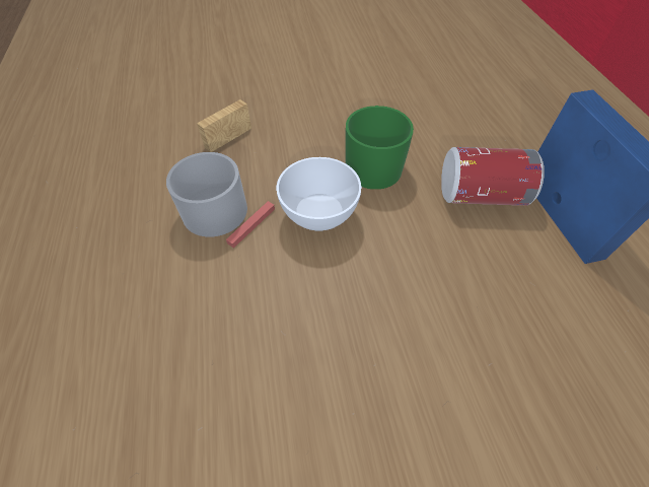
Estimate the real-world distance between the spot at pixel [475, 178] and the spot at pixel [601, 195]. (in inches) 5.4 inches
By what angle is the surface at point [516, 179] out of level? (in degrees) 49°
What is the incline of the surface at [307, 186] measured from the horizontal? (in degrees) 58°
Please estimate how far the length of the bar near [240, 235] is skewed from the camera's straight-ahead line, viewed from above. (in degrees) 37°
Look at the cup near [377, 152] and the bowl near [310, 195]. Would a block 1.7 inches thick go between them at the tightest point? no
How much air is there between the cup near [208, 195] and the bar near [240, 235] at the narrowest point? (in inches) 0.3 inches
